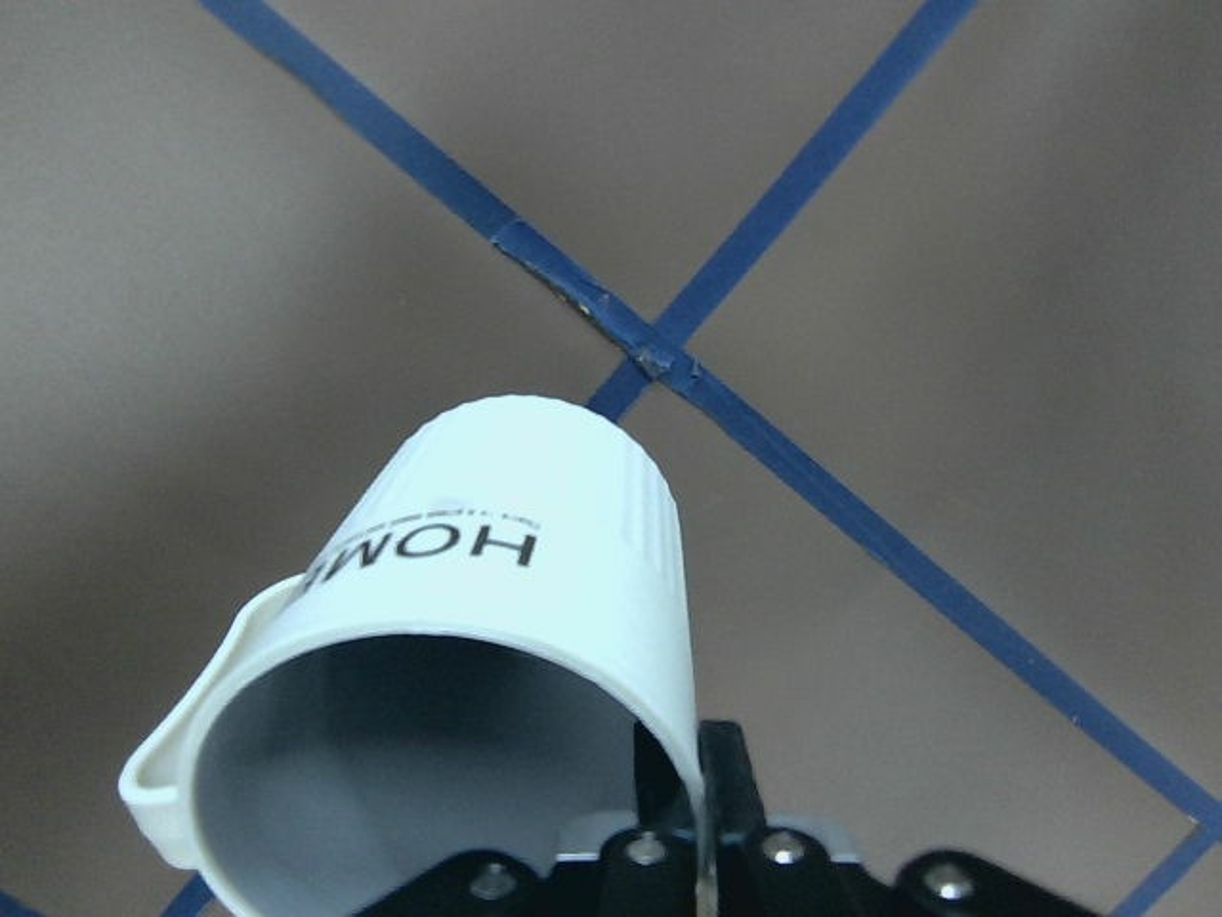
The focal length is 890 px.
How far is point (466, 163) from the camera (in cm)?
22.1
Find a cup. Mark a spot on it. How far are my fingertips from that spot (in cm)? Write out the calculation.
Where the fingertips would meet: pixel (684, 779), depth ≈ 16.0 cm
Cup: pixel (434, 696), depth ≈ 20.0 cm
Ahead = object depth − fingertip depth = 20.0 − 16.0 = 4.0 cm
Right of the fingertips ≈ -5.4 cm
Down from the fingertips ≈ -0.4 cm
Total distance = √(ahead² + right² + down²) = √(4.0² + (-5.4)² + (-0.4)²) = 6.7 cm
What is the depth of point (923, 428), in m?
0.247
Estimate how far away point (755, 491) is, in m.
0.247
